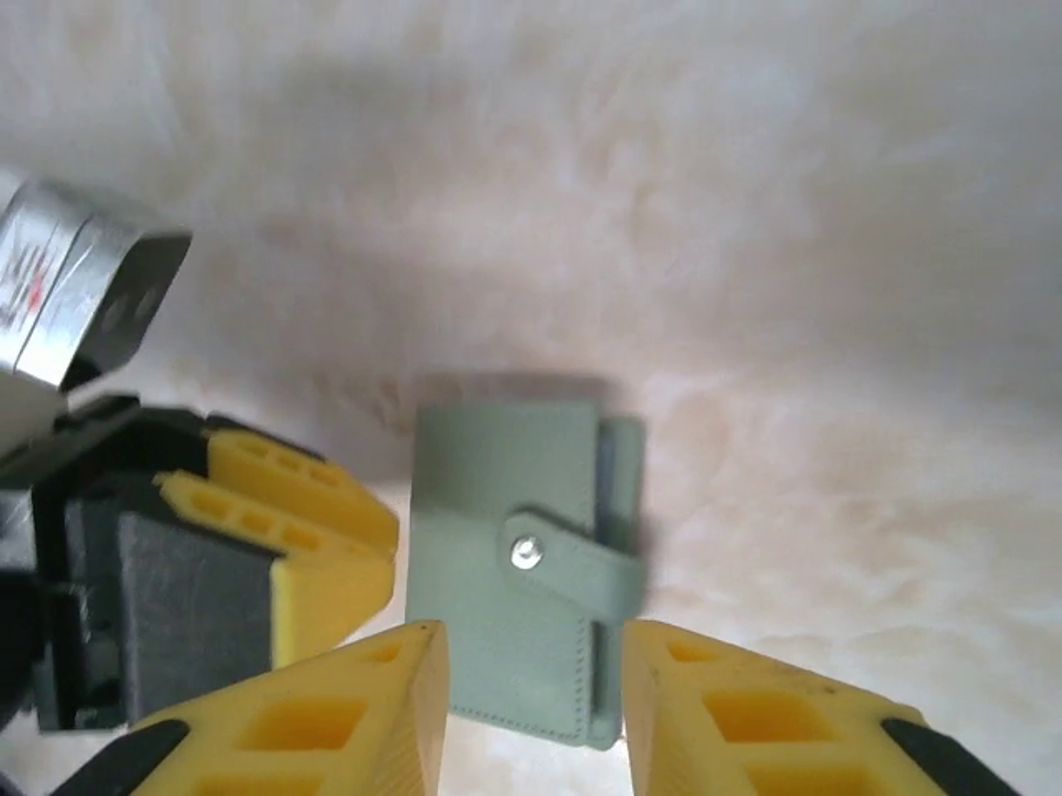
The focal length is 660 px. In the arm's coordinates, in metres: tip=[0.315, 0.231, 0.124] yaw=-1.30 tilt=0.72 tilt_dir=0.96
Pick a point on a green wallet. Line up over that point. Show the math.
Green wallet: pixel (525, 563)
Spot straight below the gripper: (723, 550)
Error right in the image ≈ -0.056 m
Error up in the image ≈ -0.004 m
Image right, in the arm's axes = (cos(yaw), sin(yaw)) = (cos(-1.30), sin(-1.30)) = (0.267, -0.964)
Image up, in the arm's axes = (-sin(yaw), cos(yaw)) = (0.964, 0.267)
Move = error right × image right + error up × image up = -0.056 × (0.267, -0.964) + (-0.004) × (0.964, 0.267) = (-0.019, 0.053) m
Goal = tip + move = (0.315, 0.231) + (-0.019, 0.053) = (0.296, 0.284) m
Length of the move = √((-0.019)² + 0.053²) = 0.056 m
Already lined up (within 0.02 m)? 0.056 ≥ 0.02, so no
